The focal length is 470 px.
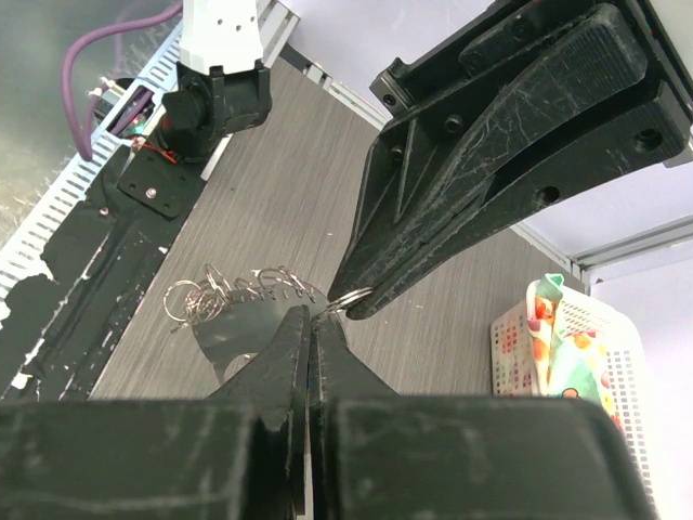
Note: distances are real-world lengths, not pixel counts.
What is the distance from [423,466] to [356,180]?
2.161ft

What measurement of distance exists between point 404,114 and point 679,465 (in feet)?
2.454

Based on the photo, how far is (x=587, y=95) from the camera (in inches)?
5.64

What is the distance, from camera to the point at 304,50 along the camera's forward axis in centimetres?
76.0

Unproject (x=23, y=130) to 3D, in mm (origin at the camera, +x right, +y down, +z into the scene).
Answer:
(-321, -129, 444)

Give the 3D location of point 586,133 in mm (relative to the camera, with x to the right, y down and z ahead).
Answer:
(75, -39, 151)

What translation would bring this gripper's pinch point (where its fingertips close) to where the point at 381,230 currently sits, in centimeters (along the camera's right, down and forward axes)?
(2.5, -3.1, 3.0)

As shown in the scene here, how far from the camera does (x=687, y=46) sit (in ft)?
0.495

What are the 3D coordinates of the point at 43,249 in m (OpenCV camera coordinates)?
(-0.285, -0.010, 0.422)

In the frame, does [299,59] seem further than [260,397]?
Yes

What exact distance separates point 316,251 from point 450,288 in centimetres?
23.3

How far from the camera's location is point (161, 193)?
49.9 centimetres

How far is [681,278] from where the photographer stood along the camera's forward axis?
0.821m

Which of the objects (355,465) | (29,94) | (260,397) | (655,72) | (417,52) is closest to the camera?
(355,465)

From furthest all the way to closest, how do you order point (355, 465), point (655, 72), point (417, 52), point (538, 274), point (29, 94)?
1. point (538, 274)
2. point (417, 52)
3. point (29, 94)
4. point (655, 72)
5. point (355, 465)

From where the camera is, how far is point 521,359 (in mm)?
634

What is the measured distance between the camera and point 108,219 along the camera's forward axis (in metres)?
0.464

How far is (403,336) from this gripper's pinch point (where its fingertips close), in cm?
50.1

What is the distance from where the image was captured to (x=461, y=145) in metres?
0.157

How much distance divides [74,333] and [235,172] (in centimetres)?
25.9

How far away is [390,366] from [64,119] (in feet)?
1.545

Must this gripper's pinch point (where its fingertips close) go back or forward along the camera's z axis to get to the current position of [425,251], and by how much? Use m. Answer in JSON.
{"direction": "forward", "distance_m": 0.021}

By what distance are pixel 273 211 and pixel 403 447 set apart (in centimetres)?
56.2

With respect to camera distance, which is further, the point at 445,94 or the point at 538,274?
the point at 538,274

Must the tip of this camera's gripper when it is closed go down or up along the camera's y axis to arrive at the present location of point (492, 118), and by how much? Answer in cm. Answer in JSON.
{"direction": "up", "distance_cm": 6.5}

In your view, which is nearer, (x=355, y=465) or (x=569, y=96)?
(x=355, y=465)

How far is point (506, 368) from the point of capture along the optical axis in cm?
66.5
